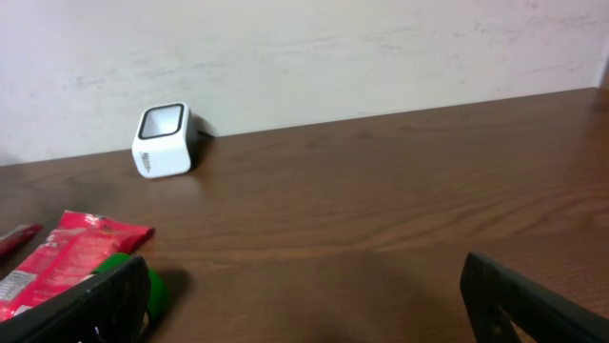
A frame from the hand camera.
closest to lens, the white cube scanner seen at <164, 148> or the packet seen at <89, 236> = packet
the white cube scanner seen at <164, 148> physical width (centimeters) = 10.1
